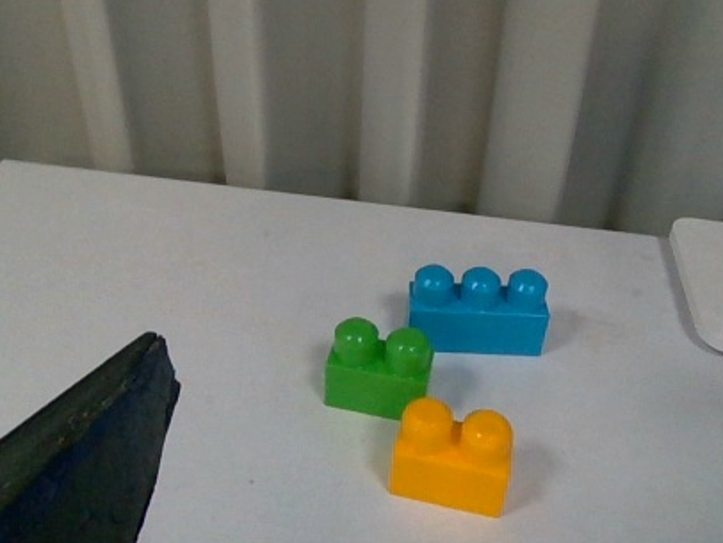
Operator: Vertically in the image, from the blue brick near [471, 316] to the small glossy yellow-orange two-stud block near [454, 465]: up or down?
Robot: down
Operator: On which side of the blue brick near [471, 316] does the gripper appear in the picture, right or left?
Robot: left
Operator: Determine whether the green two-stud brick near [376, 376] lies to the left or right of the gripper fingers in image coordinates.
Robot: left
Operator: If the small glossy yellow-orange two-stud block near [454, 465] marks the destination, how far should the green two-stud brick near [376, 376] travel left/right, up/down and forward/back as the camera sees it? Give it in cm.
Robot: 4.3 to the right, 3.7 down, 5.2 back
